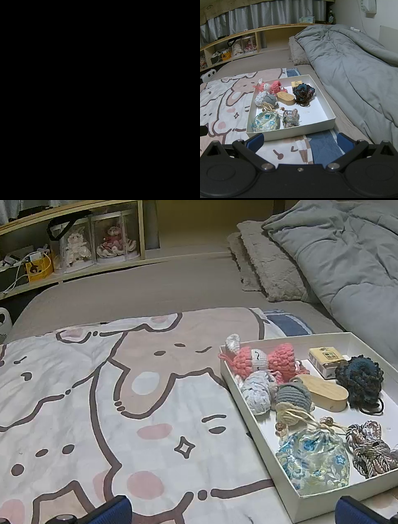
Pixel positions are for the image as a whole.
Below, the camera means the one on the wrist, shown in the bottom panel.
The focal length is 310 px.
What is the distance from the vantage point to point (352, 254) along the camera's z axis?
0.74 metres

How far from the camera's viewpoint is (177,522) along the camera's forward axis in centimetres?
28.4

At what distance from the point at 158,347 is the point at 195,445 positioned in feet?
0.87

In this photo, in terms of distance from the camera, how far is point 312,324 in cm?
72.8

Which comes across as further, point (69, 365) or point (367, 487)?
point (69, 365)

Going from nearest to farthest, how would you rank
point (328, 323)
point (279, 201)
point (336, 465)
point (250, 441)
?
point (336, 465) < point (250, 441) < point (328, 323) < point (279, 201)

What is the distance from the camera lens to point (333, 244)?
0.78m

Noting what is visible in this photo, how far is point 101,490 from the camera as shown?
31.8cm

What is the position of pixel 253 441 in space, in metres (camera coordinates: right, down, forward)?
(0.070, 0.101, 0.378)

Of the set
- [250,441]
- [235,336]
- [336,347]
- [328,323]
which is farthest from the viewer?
[328,323]

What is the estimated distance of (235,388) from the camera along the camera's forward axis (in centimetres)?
42.1

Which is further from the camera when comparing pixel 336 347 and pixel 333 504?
pixel 336 347

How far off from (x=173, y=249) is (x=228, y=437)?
1.11 m

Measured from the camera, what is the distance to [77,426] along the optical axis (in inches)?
16.44

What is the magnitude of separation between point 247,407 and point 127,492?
0.579 feet

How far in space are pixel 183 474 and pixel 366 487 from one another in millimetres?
208

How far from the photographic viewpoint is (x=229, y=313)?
69.6cm

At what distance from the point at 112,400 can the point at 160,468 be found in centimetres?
16.1

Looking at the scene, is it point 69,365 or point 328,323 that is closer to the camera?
point 69,365

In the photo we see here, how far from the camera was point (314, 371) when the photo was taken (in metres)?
0.51

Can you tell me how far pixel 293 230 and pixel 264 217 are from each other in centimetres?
60.9

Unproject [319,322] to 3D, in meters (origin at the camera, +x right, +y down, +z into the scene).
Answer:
(0.302, -0.111, 0.745)

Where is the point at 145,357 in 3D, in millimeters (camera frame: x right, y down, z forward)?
(-99, -9, 566)
